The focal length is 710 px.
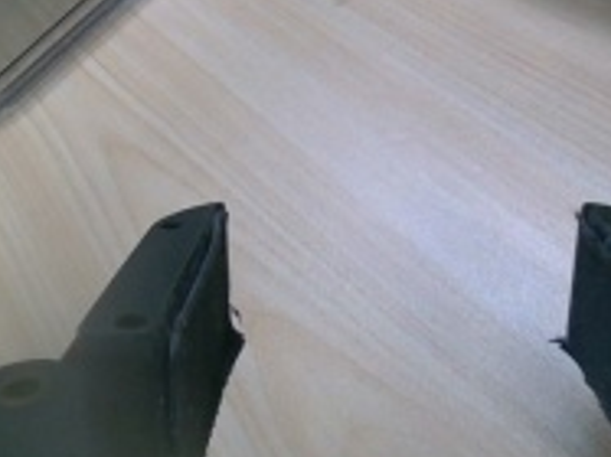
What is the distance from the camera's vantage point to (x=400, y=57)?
0.607 ft

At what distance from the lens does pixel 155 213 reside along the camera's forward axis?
0.196m

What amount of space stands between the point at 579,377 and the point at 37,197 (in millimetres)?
165

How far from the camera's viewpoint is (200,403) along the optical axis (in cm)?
8.4

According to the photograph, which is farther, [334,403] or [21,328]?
[21,328]

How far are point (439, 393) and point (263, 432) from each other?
1.52 inches

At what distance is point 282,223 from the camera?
17.5cm

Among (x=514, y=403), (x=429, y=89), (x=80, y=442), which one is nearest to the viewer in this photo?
(x=80, y=442)

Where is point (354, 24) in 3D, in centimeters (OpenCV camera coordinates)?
(1.4, -5.8, 19.9)

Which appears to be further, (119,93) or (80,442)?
(119,93)

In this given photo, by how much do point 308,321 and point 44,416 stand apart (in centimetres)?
9.6

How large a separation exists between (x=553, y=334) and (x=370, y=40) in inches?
3.83

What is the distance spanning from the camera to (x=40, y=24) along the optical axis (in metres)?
0.270

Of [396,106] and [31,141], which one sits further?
[31,141]

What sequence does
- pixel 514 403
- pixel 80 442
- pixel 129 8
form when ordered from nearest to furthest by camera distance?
pixel 80 442 → pixel 514 403 → pixel 129 8

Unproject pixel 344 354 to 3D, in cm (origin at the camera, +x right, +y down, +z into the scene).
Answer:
(0.8, 2.6, 15.1)

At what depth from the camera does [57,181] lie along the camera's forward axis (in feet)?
0.723

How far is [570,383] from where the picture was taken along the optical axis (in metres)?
0.128

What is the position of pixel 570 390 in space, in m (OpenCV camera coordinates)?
(0.048, 0.029, 0.127)

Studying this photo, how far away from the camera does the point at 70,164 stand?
8.72 inches

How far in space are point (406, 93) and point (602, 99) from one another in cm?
4.7

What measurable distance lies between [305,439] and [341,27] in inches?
4.51

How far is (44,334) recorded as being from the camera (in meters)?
0.191
